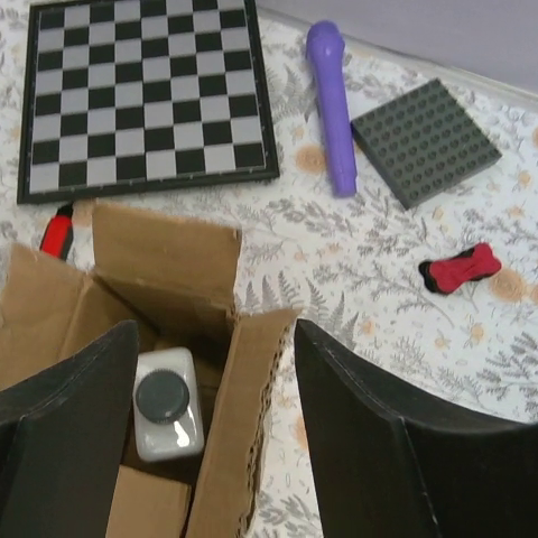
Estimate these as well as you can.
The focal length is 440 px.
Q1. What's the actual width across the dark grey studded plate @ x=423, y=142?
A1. 129 mm.

